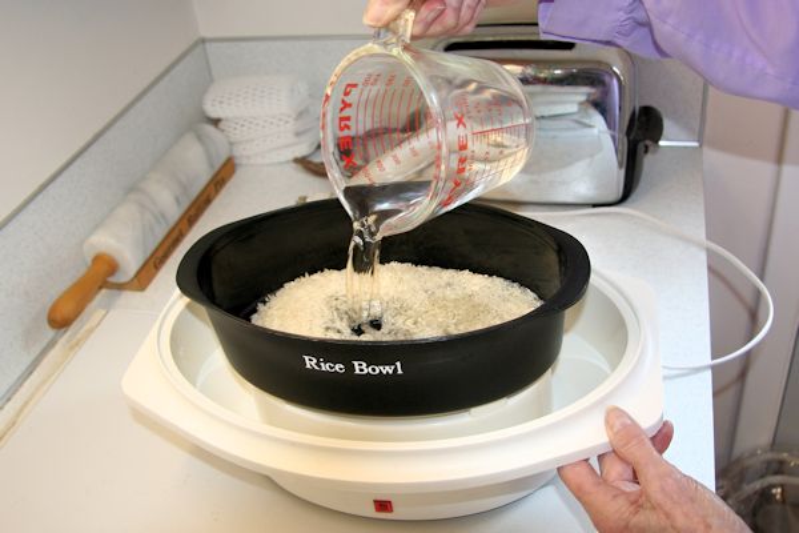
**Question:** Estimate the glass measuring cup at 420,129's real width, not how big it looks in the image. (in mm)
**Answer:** 154 millimetres

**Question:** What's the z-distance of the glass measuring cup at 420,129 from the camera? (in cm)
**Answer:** 103 centimetres

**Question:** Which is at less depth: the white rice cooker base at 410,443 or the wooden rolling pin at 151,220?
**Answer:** the white rice cooker base

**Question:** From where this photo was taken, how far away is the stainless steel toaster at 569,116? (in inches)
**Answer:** 49 inches

